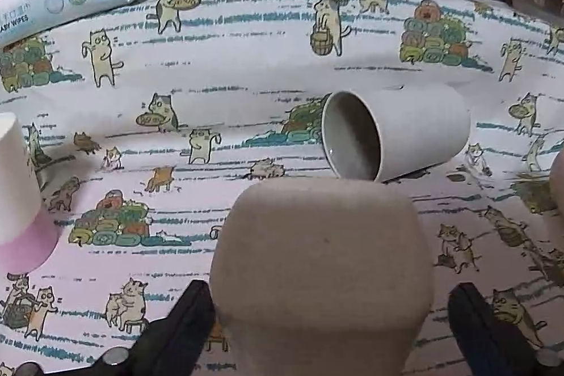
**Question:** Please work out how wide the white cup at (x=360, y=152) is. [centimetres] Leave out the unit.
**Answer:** 6.8

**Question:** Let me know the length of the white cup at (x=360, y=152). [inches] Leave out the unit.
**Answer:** 5.2

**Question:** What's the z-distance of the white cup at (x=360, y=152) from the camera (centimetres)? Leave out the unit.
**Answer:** 31.3

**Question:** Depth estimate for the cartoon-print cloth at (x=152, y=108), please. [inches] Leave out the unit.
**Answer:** 10.6

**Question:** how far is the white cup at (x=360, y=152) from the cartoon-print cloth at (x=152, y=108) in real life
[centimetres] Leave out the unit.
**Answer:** 19.0

